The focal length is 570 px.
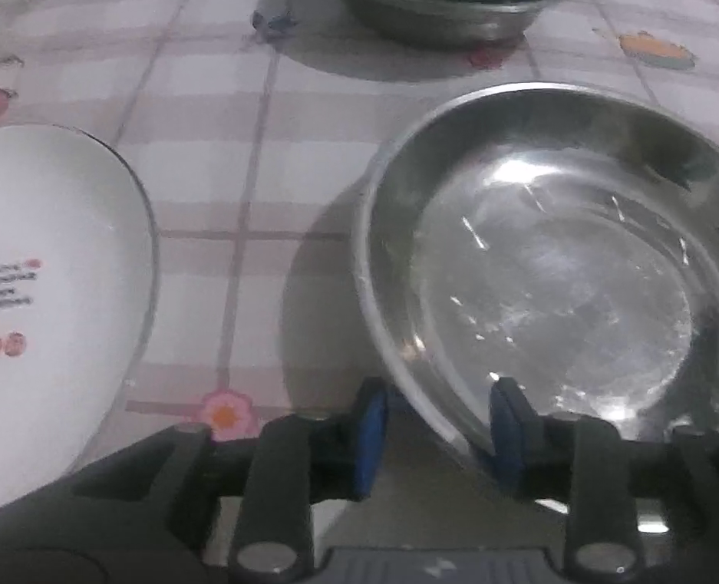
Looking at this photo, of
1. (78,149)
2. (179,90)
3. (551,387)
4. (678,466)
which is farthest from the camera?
(179,90)

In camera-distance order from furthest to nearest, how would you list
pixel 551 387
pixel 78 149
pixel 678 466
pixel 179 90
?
pixel 179 90
pixel 78 149
pixel 551 387
pixel 678 466

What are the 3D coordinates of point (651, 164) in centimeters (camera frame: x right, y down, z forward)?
(12.6, -5.5, 22.3)

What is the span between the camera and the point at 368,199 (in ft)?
0.607

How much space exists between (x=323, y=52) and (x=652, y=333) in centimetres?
23.1

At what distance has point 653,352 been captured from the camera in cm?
19.0

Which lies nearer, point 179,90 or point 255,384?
point 255,384

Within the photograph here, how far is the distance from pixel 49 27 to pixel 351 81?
0.761 ft

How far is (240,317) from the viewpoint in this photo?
21.2 centimetres

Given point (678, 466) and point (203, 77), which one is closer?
point (678, 466)

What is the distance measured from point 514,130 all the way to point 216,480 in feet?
0.619

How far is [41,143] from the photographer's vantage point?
0.221 m

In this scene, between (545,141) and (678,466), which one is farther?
(545,141)

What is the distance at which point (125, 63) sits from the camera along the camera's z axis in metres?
0.301

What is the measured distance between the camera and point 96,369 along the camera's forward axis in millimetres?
194

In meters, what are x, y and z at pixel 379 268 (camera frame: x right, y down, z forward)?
(0.006, -0.007, 0.183)

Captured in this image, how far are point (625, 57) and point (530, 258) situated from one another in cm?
21.1

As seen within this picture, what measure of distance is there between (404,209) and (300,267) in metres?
0.048

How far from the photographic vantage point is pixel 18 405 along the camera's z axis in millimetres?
180

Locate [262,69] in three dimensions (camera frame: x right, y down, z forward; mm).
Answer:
(-56, -121, 298)

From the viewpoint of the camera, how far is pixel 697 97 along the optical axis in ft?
1.006

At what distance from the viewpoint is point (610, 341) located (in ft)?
0.633

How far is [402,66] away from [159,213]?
0.516ft
